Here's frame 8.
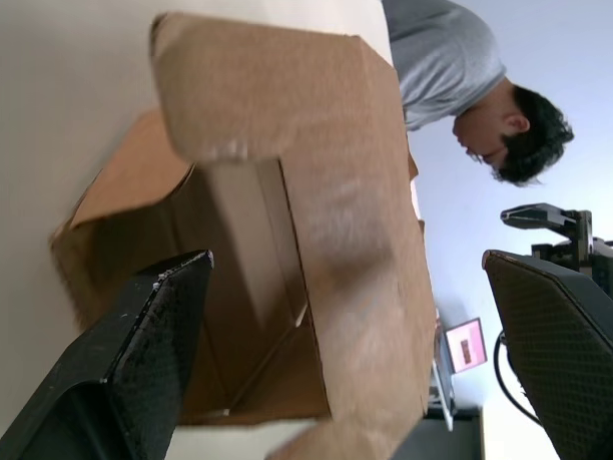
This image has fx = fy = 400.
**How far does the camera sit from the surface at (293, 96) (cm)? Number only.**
8.0

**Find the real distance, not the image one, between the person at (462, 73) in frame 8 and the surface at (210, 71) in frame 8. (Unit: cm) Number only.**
93.9

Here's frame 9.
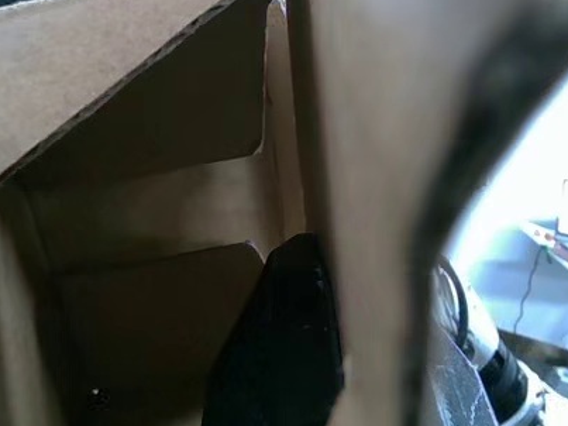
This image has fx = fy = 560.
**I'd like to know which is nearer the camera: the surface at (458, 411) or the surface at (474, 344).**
surface at (458, 411)

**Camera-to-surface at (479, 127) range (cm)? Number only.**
6.6

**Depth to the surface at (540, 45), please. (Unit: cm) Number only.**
6.1

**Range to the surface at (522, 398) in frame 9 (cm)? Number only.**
33.7

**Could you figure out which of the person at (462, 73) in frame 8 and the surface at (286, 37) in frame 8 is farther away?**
person at (462, 73) in frame 8

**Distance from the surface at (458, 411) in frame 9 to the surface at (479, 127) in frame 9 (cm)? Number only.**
3.9

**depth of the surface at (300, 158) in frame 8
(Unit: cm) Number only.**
8.2

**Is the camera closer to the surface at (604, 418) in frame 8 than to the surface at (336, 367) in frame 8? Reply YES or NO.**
YES

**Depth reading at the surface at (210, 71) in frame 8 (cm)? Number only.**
6.5

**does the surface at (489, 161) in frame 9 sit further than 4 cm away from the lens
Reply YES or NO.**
YES

